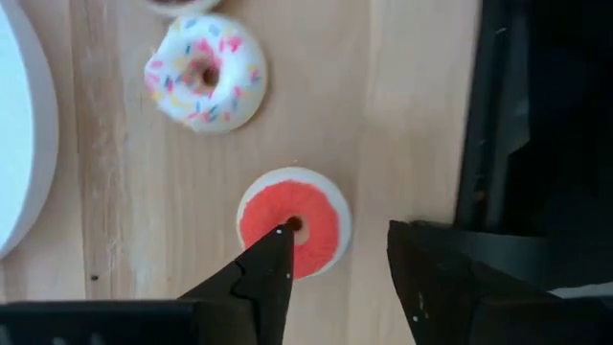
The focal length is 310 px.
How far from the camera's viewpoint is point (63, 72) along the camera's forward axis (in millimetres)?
148

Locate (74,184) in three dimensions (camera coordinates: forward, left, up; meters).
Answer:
(0.157, 0.120, -0.004)

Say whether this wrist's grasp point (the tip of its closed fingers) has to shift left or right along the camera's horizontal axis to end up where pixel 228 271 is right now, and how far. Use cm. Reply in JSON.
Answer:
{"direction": "left", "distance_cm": 2.8}

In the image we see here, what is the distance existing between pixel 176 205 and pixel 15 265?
100mm

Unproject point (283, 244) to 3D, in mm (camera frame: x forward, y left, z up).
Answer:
(86, 7, -19)

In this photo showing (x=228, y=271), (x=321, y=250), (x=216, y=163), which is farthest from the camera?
(x=216, y=163)

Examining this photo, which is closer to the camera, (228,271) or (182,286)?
(228,271)

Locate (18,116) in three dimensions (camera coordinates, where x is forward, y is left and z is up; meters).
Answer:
(0.130, 0.123, 0.025)

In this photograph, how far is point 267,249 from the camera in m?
0.08

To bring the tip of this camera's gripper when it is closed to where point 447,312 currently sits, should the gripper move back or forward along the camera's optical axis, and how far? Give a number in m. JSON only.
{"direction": "back", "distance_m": 0.041}

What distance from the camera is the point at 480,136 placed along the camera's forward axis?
0.14 meters

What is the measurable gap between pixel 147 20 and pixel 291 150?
0.09 meters

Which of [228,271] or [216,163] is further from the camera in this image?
[216,163]

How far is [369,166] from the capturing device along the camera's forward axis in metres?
0.14

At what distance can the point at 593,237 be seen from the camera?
0.457 feet

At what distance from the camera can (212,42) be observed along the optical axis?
12.3 centimetres

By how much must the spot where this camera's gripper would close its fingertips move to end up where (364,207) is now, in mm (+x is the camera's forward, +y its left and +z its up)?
(37, -16, 4)

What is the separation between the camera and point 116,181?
15.5cm

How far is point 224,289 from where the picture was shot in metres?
0.06

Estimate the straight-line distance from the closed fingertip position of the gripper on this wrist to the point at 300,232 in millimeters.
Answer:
24

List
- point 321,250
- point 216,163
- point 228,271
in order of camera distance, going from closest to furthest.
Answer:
1. point 228,271
2. point 321,250
3. point 216,163

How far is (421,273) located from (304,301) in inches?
3.62

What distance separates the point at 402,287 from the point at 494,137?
3.43 inches

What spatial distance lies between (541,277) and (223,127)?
16.0 centimetres

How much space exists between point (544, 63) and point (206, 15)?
0.469 ft

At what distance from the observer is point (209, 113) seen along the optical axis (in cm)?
12.7
